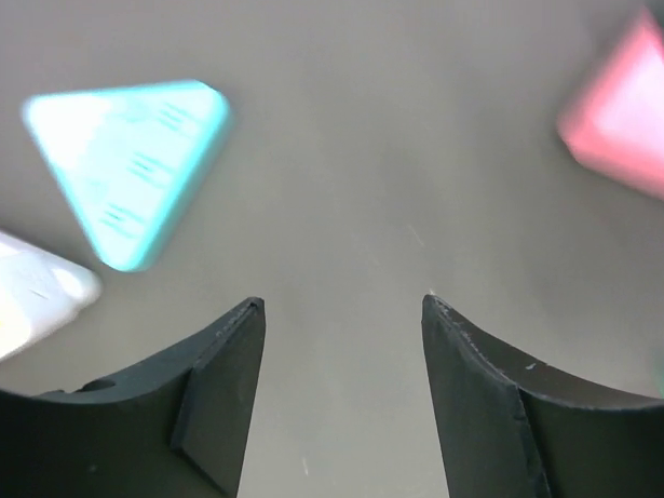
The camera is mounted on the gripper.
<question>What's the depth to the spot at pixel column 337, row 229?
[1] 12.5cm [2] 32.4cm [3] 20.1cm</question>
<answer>[2] 32.4cm</answer>
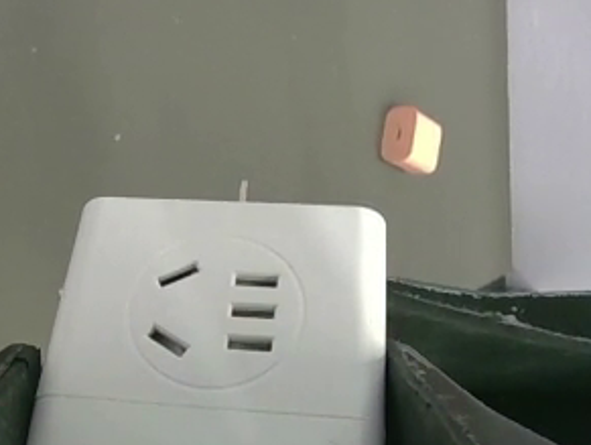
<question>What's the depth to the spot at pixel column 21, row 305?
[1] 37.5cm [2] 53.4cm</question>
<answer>[1] 37.5cm</answer>
